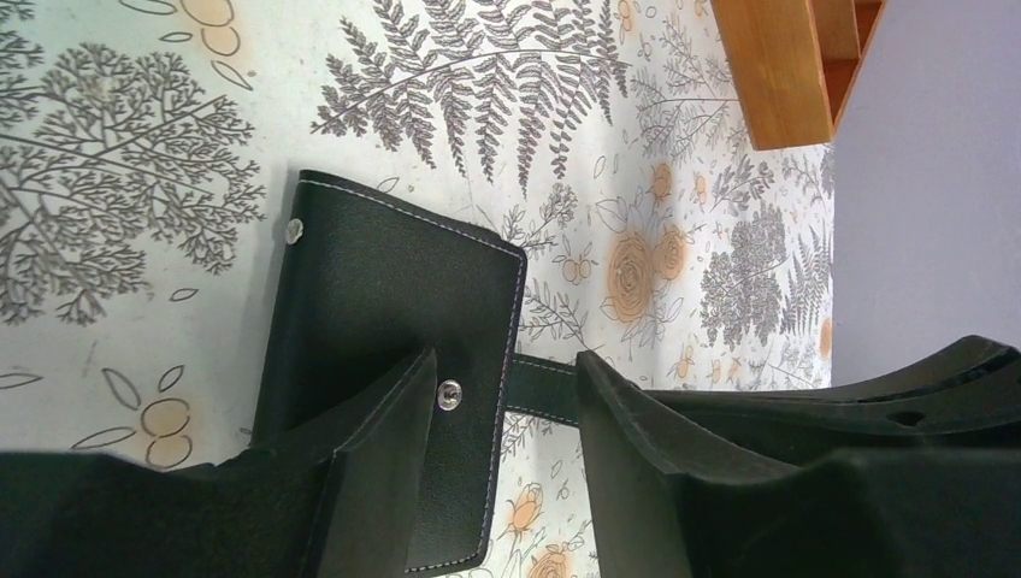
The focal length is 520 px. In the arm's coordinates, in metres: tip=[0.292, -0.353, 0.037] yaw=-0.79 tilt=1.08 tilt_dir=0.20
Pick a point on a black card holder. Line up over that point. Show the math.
Black card holder: pixel (402, 279)
Going straight down, the gripper lands at: (468, 352)
Gap right in the image: about -0.022 m
Gap up in the image: about 0.023 m
Image right, in the arm's axes = (cos(yaw), sin(yaw)) = (cos(-0.79), sin(-0.79)) = (0.704, -0.710)
Image up, in the arm's axes = (-sin(yaw), cos(yaw)) = (0.710, 0.704)
Move = gap right * image right + gap up * image up = -0.022 * (0.704, -0.710) + 0.023 * (0.710, 0.704) = (0.001, 0.032) m
Target = tip + move = (0.292, -0.353) + (0.001, 0.032) = (0.293, -0.321) m
Length of the move = sqrt(0.001^2 + 0.032^2) = 0.032 m
Lined up before the move (within 0.02 m)? 0.032 >= 0.02, so no
